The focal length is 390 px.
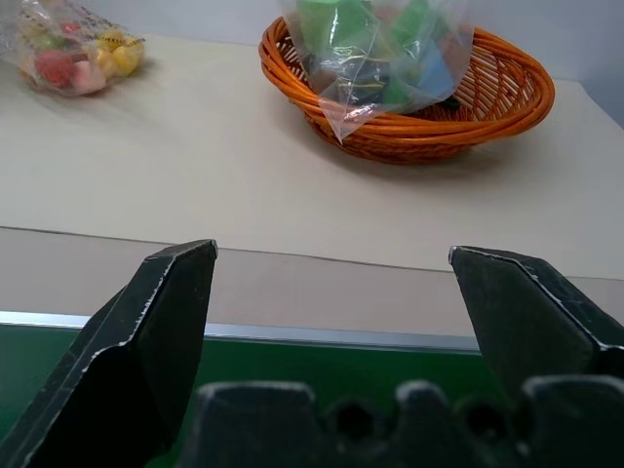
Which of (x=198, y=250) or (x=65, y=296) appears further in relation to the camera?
(x=65, y=296)

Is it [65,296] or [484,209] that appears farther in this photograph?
[484,209]

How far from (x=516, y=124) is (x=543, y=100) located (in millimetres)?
43

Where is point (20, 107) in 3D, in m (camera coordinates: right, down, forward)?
(-0.266, -0.117, 0.355)

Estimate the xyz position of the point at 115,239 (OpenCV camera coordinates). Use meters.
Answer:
(-0.123, 0.004, 0.247)

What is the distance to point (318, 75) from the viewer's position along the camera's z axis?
297mm

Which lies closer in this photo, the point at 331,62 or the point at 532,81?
the point at 331,62

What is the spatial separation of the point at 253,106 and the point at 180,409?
36.0cm

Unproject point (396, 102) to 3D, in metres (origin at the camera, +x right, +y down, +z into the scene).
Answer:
(0.072, -0.104, 0.307)

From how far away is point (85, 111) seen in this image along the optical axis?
1.183 feet

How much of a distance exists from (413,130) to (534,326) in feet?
0.777

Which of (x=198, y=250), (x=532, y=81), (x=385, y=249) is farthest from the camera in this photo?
(x=532, y=81)

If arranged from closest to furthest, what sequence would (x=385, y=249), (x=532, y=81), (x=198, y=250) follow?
(x=198, y=250) → (x=385, y=249) → (x=532, y=81)

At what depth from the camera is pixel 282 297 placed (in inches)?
8.77

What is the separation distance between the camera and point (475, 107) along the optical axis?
0.381 meters

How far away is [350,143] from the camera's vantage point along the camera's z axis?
1.057ft

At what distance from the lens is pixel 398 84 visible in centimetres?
30.5

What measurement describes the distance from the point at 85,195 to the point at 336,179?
0.189 metres

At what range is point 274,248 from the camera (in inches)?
9.97

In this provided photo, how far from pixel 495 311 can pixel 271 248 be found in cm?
18.2

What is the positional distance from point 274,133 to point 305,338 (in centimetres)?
27.3

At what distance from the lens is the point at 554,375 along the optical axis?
0.065 metres

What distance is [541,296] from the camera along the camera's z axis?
0.224 feet
